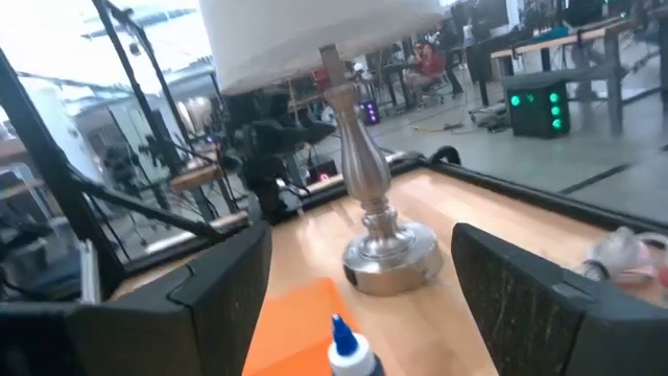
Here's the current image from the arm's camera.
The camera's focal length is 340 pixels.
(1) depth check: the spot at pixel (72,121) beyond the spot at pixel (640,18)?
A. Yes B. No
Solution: A.
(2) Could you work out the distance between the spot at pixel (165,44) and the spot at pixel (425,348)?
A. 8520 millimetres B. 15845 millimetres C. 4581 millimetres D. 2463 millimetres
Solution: C.
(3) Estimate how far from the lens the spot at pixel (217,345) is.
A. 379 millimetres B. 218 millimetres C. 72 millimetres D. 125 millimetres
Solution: C.
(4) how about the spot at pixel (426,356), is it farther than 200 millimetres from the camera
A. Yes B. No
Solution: A.
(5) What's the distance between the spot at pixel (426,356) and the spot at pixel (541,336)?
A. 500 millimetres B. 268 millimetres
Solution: B.
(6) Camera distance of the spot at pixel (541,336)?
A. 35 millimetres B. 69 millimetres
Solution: B.
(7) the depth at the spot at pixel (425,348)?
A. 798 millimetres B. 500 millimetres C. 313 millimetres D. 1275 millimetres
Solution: C.
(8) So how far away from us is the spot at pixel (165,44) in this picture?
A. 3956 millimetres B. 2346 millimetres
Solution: A.
